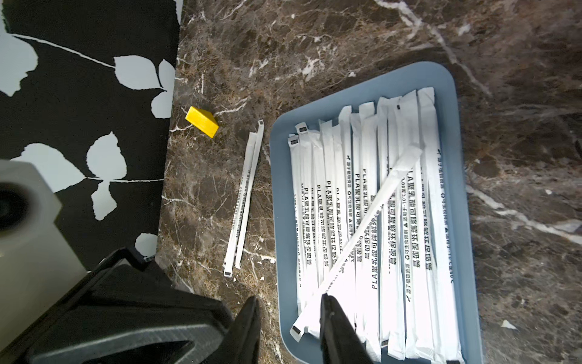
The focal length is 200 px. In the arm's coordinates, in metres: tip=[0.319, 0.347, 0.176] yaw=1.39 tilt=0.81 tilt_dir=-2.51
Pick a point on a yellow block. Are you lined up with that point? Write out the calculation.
Yellow block: pixel (201, 118)
Where the gripper would land if lowered vertically: (375, 246)
Error right in the image: about -0.302 m
Error up in the image: about 0.187 m
Image right, in the arm's axes = (cos(yaw), sin(yaw)) = (cos(1.39), sin(1.39)) = (0.180, 0.984)
Image up, in the arm's axes = (-sin(yaw), cos(yaw)) = (-0.984, 0.180)
Move = error right * image right + error up * image up = -0.302 * (0.180, 0.984) + 0.187 * (-0.984, 0.180) = (-0.238, -0.264) m
New position = tip + move = (0.319, 0.347) + (-0.238, -0.264) = (0.081, 0.083) m
Distance to move = sqrt((-0.238)^2 + (-0.264)^2) = 0.355 m
Lined up (within 0.02 m)? 0.355 >= 0.02, so no
